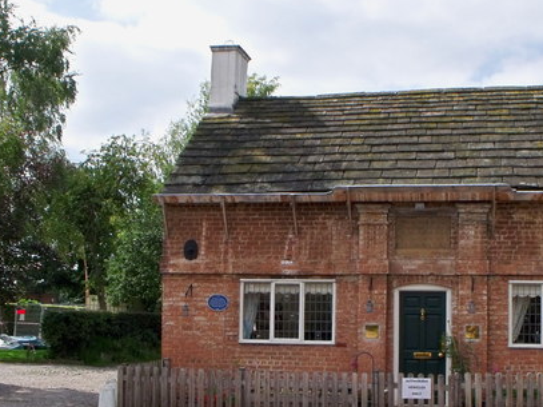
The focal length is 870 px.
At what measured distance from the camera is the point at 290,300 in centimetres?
1716

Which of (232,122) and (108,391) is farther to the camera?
(232,122)

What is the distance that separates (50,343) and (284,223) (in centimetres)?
1817

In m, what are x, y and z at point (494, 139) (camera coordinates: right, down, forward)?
(4.54, -1.31, 17.48)

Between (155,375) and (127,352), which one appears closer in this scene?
(155,375)

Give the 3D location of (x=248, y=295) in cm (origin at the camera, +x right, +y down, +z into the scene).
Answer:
(-45, 183, 1736)

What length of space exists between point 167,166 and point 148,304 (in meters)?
7.25

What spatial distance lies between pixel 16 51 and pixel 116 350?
46.0 feet

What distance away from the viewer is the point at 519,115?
18393mm

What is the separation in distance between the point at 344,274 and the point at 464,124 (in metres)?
4.31

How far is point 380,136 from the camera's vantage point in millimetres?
18261

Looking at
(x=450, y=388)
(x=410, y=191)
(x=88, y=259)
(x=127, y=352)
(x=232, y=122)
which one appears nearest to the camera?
(x=450, y=388)

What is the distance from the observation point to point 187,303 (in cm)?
1745

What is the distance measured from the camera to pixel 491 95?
19.6 m

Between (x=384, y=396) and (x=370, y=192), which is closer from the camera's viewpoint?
(x=384, y=396)

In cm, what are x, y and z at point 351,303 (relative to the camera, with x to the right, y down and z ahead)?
(154, 193, 1668)

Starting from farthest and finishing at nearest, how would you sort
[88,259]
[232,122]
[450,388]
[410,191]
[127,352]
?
[88,259] > [127,352] > [232,122] > [410,191] > [450,388]

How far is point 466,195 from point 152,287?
26.0 metres

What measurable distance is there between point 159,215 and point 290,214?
24.8m

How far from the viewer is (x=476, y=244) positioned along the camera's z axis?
16.1 meters

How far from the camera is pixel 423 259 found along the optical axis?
1641cm

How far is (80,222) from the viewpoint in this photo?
42.1 m

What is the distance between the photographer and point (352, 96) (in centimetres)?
2076
